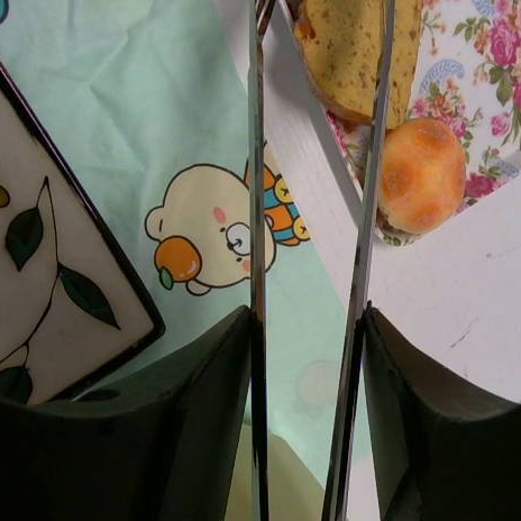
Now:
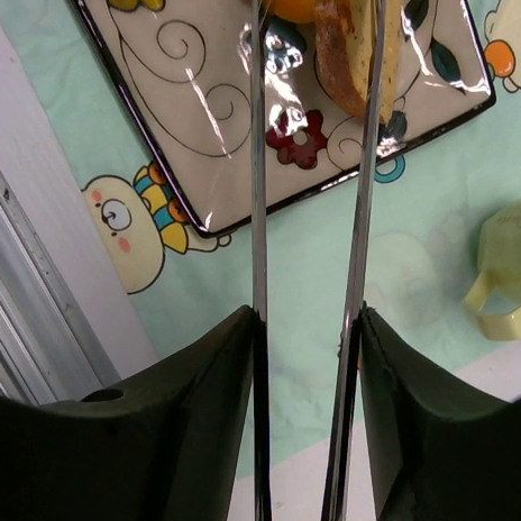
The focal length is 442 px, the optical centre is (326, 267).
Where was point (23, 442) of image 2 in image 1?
on the gripper
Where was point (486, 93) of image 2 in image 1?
[147, 327]
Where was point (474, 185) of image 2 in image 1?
hidden
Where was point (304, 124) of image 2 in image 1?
out of view
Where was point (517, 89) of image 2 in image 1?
[208, 289]
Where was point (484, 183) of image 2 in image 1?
hidden
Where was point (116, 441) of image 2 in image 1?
on the gripper
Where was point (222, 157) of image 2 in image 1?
out of view
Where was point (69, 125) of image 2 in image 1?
out of view
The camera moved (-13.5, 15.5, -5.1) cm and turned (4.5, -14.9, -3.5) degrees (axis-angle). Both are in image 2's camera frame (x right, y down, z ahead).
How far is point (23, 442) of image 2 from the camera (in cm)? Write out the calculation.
Same point in image 1: it moves with the camera, so can't triangulate
Estimated depth ≈ 3.9 cm
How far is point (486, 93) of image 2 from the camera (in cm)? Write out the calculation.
Same point in image 1: (147, 327)
Lens distortion: small
Without the rotation = (147, 327) rotated by (-4.5, 14.9, 3.5) degrees = (265, 351)
Shift in y = 351 − 93 = 258 px
Pixels from centre = 351 − 267 = 84 px
Depth = (focal length × move down − pixels from centre × move ahead) / shift = (442 × 15.5 − 84 × (-5.1)) / 258 = (6851 − (-428.4)) / 258 = 7279.4 / 258 = 28.2 cm
